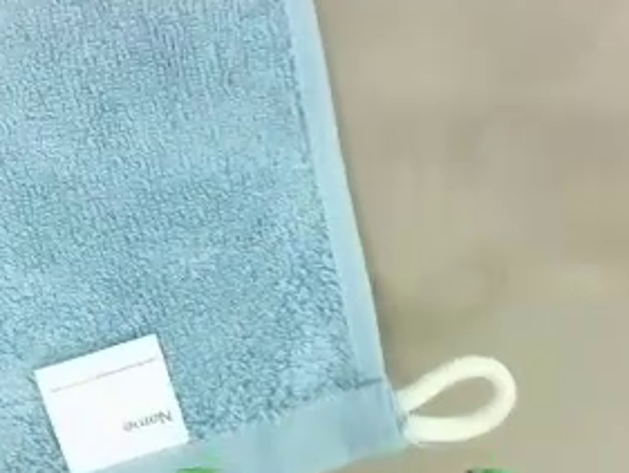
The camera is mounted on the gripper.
Prompt: Can you tell how far the spot at pixel (83, 200) is from the camera in inches?
Response: 7.4

Prompt: Can you tell how far the spot at pixel (529, 3) is from the camera in inches?
Response: 8.3

Prompt: Can you tell how far the spot at pixel (249, 151) is from the camera in inches?
Response: 7.8

Prompt: Can you tell how far the spot at pixel (285, 214) is from the camera in inches?
Response: 8.0

Prompt: Can you tell how far the spot at pixel (30, 305) is from the camera in inches?
Response: 7.4

Prompt: Can you tell how far the spot at pixel (538, 368) is from the camera in inches?
Response: 9.3

Prompt: Please tell me the depth of the spot at pixel (332, 238) as seen from the camera. Use inches.
Response: 8.2

